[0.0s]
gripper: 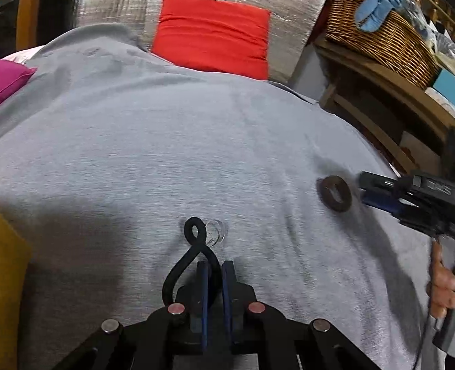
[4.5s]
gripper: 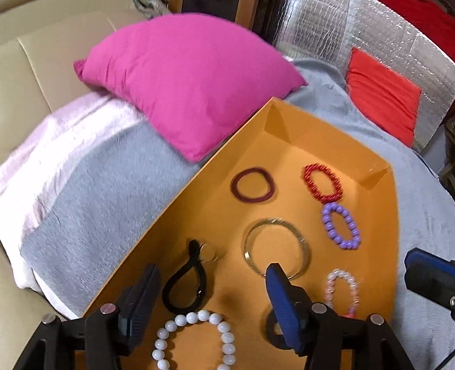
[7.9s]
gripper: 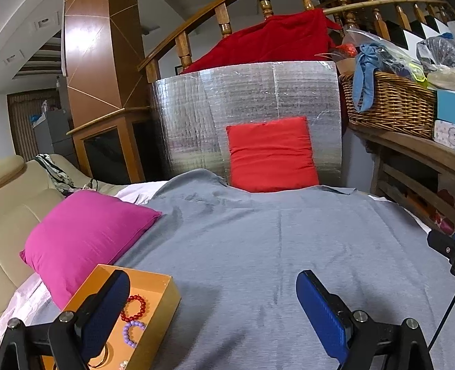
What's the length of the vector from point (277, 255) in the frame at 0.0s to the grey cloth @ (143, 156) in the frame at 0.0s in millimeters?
~140 mm
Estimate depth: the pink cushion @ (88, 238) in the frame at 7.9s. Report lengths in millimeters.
~436 mm
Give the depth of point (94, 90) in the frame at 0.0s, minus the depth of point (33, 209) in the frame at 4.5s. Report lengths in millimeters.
90 mm
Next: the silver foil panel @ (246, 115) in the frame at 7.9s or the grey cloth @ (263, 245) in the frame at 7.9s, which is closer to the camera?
the grey cloth
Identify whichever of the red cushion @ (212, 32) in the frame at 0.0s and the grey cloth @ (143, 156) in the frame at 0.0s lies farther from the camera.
the red cushion
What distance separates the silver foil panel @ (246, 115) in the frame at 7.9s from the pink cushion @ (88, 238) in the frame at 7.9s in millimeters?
~906 mm
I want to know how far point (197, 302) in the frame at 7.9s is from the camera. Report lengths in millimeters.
~351 mm
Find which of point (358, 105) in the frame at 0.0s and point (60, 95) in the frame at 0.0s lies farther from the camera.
point (358, 105) in the frame at 0.0s
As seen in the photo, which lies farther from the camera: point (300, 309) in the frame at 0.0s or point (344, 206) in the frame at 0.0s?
point (344, 206) in the frame at 0.0s
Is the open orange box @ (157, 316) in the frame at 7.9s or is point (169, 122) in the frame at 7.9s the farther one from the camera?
point (169, 122) in the frame at 7.9s
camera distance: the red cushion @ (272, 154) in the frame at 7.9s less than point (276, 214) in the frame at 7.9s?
no
